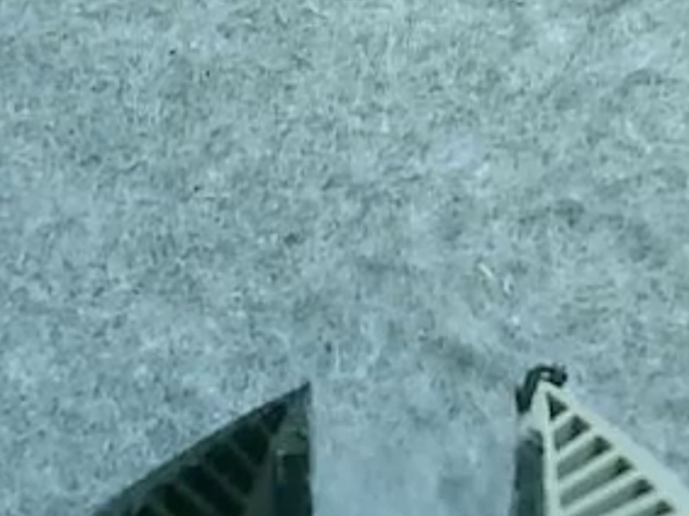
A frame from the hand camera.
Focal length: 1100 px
1. Find the distance between the spot at x=602, y=52 and the camera. Round it.
About 0.18 meters
2. How far does the spot at x=432, y=276 lie from the point of view of this shot? Round it.
About 0.17 meters
3. does the camera sit more than 0.05 meters from the spot at x=544, y=502
(yes/no)
Yes
4. What's the depth of the spot at x=86, y=402 in this frame? Round it.
About 0.18 meters
5. Tell me if the spot at x=441, y=261 is nearer to the camera than 0.33 meters. (yes/no)
Yes
6. What is the distance between the camera and the spot at x=563, y=378? Round it.
About 0.16 meters
7. Report the depth value at the spot at x=83, y=83. Round it.
About 0.20 meters
